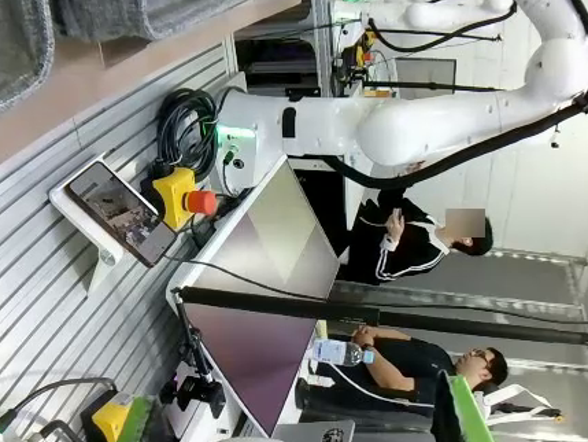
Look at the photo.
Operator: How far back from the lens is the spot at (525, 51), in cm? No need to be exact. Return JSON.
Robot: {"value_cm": 295}
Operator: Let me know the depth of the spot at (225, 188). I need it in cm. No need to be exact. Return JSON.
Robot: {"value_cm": 94}
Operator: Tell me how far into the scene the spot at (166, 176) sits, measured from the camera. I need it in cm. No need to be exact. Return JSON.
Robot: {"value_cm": 75}
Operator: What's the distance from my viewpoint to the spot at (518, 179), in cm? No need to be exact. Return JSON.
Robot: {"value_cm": 348}
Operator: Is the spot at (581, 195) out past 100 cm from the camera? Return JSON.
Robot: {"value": true}
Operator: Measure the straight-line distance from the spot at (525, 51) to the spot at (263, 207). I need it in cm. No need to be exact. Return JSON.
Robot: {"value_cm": 272}
